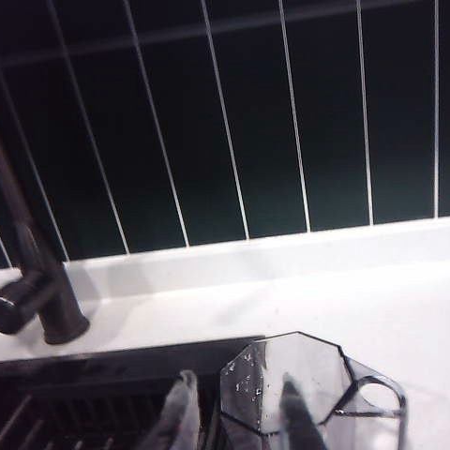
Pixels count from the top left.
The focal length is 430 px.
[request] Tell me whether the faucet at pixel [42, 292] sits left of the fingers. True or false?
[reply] true
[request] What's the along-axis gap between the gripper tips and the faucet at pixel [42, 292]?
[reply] 27.3 cm
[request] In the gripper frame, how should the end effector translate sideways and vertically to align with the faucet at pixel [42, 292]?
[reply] 24.0 cm to the left, 21.1 cm down
